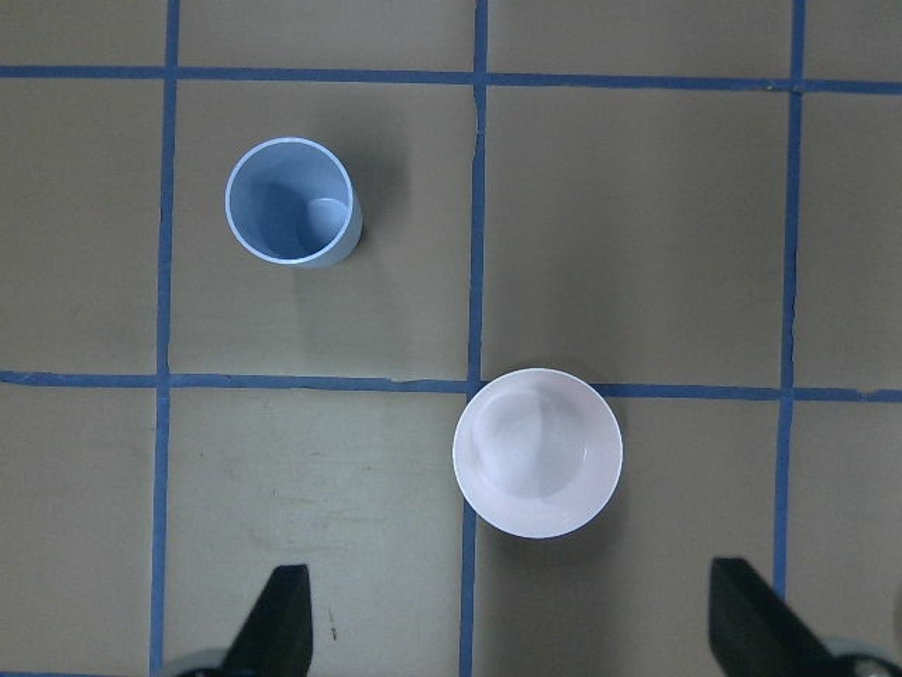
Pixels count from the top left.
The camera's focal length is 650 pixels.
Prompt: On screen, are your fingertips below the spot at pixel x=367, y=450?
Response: yes

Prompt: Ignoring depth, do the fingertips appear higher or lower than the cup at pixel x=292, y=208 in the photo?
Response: lower

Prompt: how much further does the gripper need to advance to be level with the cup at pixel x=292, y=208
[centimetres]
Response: 35

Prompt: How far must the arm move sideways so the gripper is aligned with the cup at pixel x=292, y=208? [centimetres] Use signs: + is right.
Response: -14

